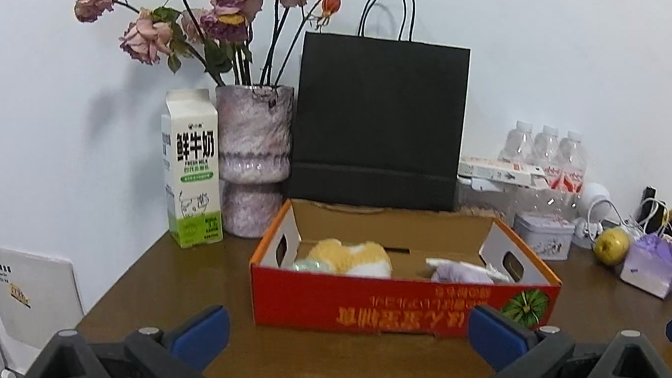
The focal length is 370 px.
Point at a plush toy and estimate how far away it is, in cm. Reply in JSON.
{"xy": [366, 260], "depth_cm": 42.1}
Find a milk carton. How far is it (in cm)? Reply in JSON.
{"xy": [191, 120], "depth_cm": 48.3}
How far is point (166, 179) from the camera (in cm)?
52.2
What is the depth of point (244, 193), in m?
0.57
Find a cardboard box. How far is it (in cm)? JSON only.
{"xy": [307, 301], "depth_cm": 35.8}
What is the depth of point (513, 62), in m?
0.62
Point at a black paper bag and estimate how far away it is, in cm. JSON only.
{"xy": [377, 125], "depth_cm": 54.3}
